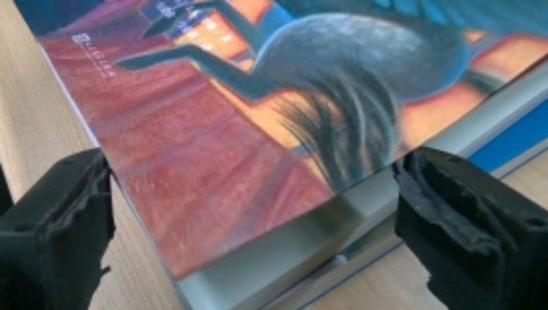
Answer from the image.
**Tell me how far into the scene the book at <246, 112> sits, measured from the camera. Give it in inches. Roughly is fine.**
5 inches

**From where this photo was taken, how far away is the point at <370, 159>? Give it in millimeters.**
98 millimeters

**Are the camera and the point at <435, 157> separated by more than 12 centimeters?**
no

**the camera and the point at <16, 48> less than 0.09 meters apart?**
no

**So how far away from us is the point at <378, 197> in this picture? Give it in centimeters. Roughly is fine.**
12 centimeters

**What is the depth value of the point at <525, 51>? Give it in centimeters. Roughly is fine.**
13 centimeters

